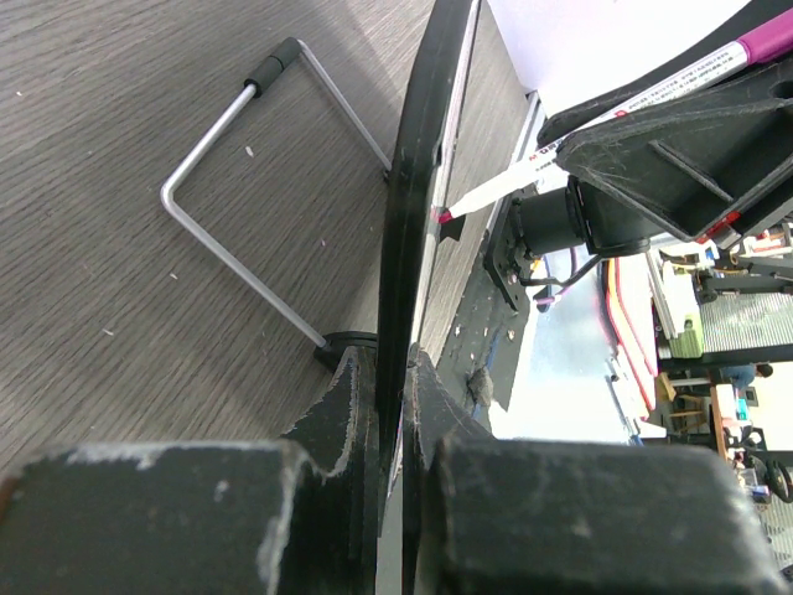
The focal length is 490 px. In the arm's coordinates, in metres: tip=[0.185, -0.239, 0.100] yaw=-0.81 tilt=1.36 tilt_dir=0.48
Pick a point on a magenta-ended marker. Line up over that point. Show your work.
Magenta-ended marker: pixel (766, 42)
Spot straight below the gripper: (216, 390)
Offset right in the picture ≈ 0.081 m
Offset up in the picture ≈ 0.118 m
Picture right, in the arm's axes = (cos(yaw), sin(yaw)) = (cos(-0.81), sin(-0.81)) = (0.689, -0.724)
Picture up, in the arm's axes = (-sin(yaw), cos(yaw)) = (0.724, 0.689)
Move = offset right × picture right + offset up × picture up = 0.081 × (0.689, -0.724) + 0.118 × (0.724, 0.689) = (0.141, 0.023) m
Target = tip + move = (0.185, -0.239) + (0.141, 0.023) = (0.326, -0.216) m
Length of the move = √(0.141² + 0.023²) = 0.143 m
Lined up before the move (within 0.02 m)? 0.143 ≥ 0.02, so no
